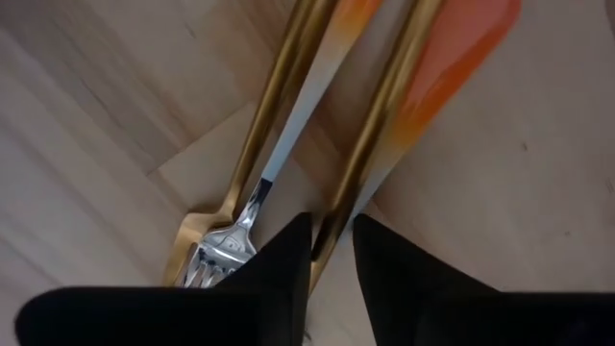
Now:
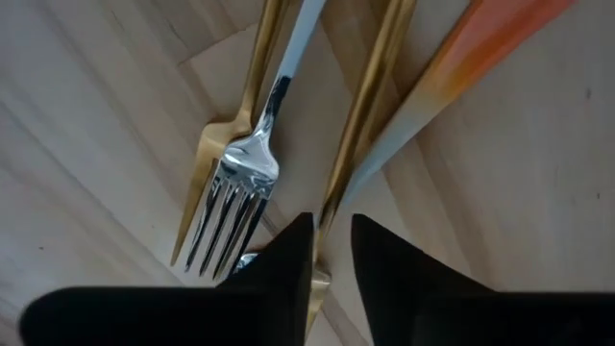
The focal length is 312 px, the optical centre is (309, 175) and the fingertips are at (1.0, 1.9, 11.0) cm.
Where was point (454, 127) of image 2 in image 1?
[410, 191]
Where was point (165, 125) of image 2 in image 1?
[144, 224]
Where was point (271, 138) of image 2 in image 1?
[252, 227]
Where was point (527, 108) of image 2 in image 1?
[471, 165]
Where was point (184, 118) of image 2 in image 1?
[161, 216]
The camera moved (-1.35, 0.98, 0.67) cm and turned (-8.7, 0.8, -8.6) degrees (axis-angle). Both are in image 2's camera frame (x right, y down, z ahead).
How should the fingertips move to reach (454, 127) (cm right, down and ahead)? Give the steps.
Same point in image 1: (410, 191)
Lens distortion: small
With the camera's turn undone = (410, 191) rotated by (8.7, -0.8, 8.6) degrees = (405, 158)
Parallax in x = 405 − 454 = -49 px
Pixels from centre = 405 − 309 = 96 px
Depth = (focal length × move right − pixels from centre × move ahead) ÷ parallax = (312 × (-1.35) − 96 × 0.67) ÷ (-49) = (-421.2 − 64.32) ÷ (-49) = -485.52 ÷ (-49) = 9.9 cm
Right of the camera = (x − centre x) × depth ÷ focal length = (454 − 309) × 9.9 ÷ 312 = 4.6 cm
Down from the camera = (y − centre y) × depth ÷ focal length = (127 − 175) × 9.9 ÷ 312 = -1.5 cm
From the fingertips = (right, down, depth) − fingertips = (4.6, -1.5, 9.9) − (1.0, 1.9, 11.0) = (3.6, -3.4, -1.1) cm
If I closed now, would that point be between the fingertips? no
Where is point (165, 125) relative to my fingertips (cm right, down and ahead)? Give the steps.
Same point in image 1: (144, 224)
Lens distortion: small
With the camera's turn undone = (144, 224) rotated by (8.7, -0.8, 8.6) degrees = (137, 151)
Parallax in x = 137 − 165 = -28 px
Pixels from centre = 137 − 309 = -172 px
Depth = (focal length × move right − pixels from centre × move ahead) ÷ parallax = (312 × (-1.35) − (-172) × 0.67) ÷ (-28) = (-421.2 − (-115.24)) ÷ (-28) = -305.96 ÷ (-28) = 10.9 cm
Right of the camera = (x − centre x) × depth ÷ focal length = (165 − 309) × 10.9 ÷ 312 = -5.0 cm
Down from the camera = (y − centre y) × depth ÷ focal length = (125 − 175) × 10.9 ÷ 312 = -1.7 cm
From the fingertips = (right, down, depth) − fingertips = (-5.0, -1.7, 10.9) − (1.0, 1.9, 11.0) = (-6.0, -3.6, -0.1) cm
If I closed now, would that point be between the fingertips? no
